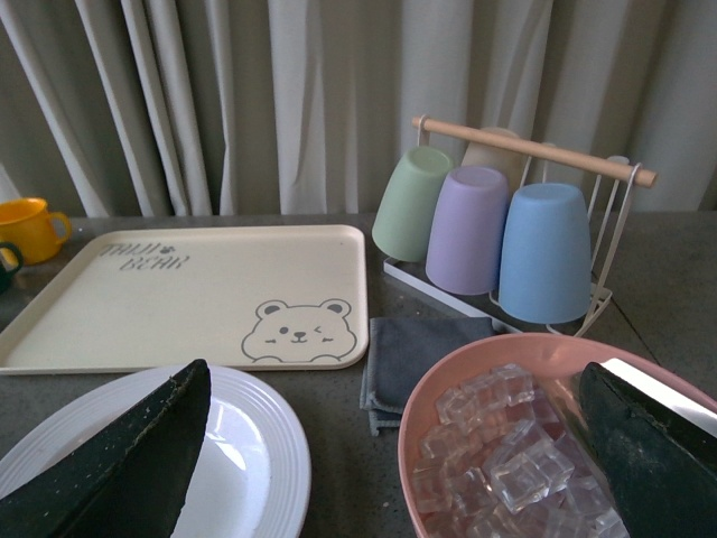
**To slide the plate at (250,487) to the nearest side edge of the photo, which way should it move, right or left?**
left

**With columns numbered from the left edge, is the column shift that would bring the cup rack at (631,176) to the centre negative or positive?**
negative

